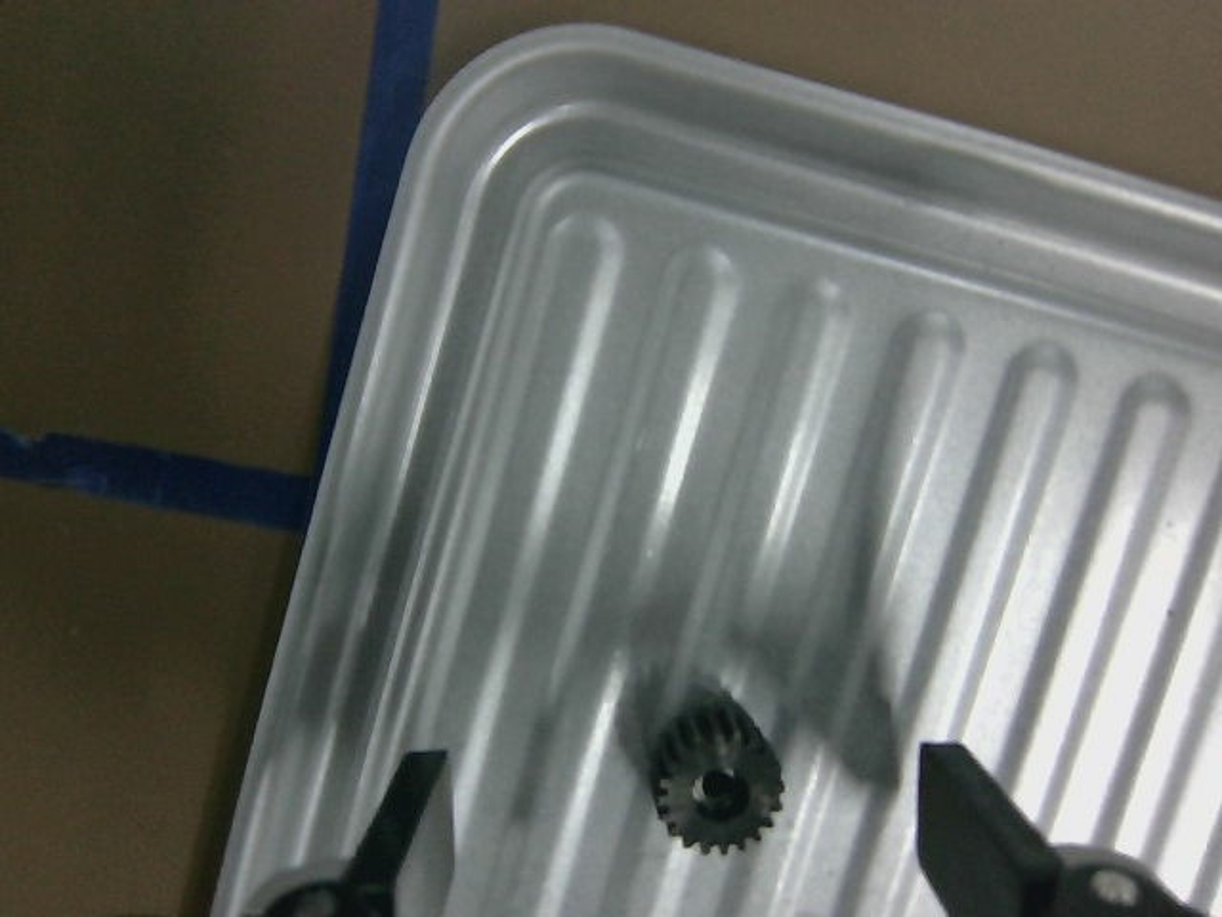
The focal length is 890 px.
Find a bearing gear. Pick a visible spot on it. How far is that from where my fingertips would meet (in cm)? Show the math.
Where the fingertips would meet: pixel (680, 778), depth ≈ 16.0 cm
Bearing gear: pixel (718, 784), depth ≈ 15.0 cm
Forward = object depth - fingertip depth = 15.0 - 16.0 = -1.0 cm
Right of the fingertips ≈ 0.6 cm
Down from the fingertips ≈ -0.2 cm
Straight-line distance = √(forward² + right² + down²) = √((-1.0)² + 0.6² + (-0.2)²) = 1.2 cm
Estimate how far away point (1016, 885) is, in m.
0.111
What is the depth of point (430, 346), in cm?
15.2
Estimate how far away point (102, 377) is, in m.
0.155
